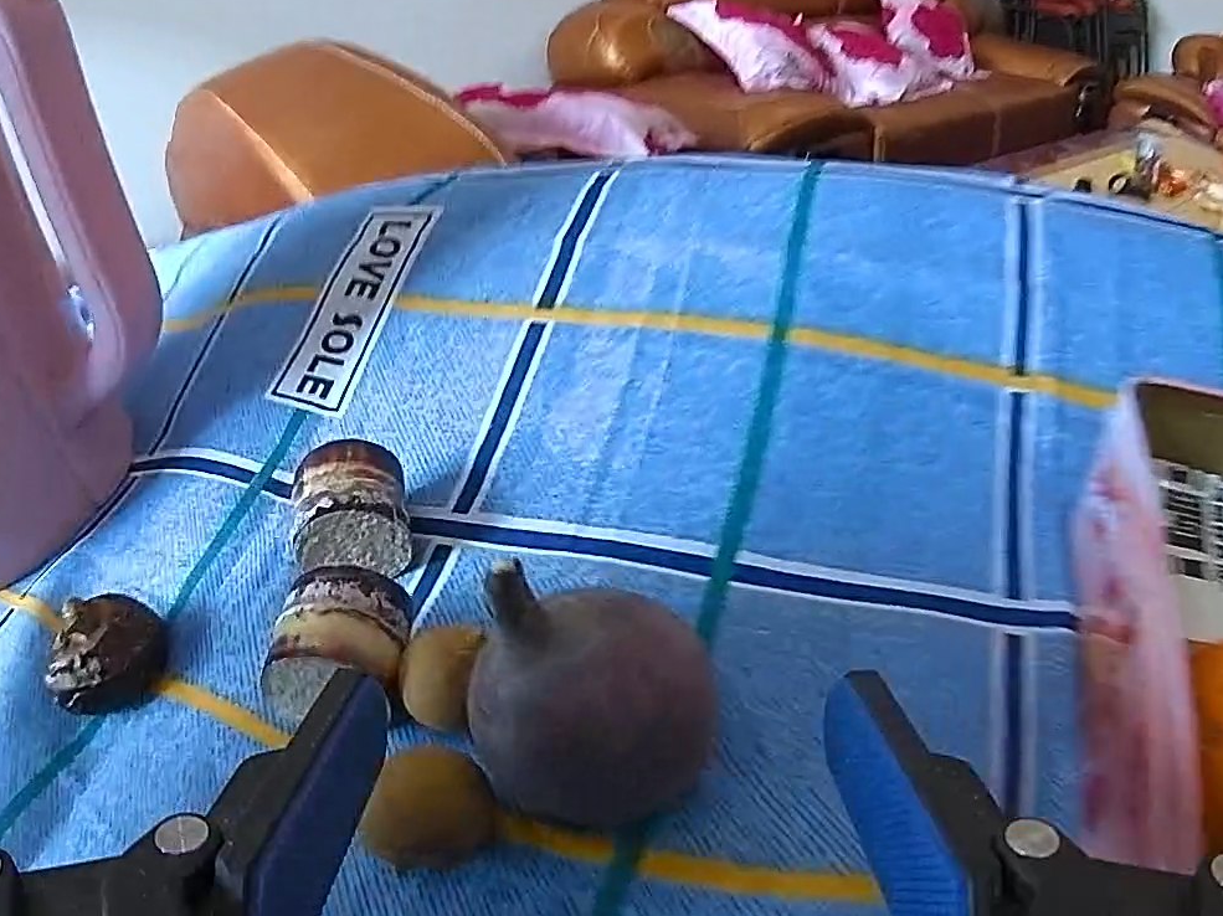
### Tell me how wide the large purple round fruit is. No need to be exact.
0.05 meters

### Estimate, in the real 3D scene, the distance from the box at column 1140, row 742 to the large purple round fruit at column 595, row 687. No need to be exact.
0.10 meters

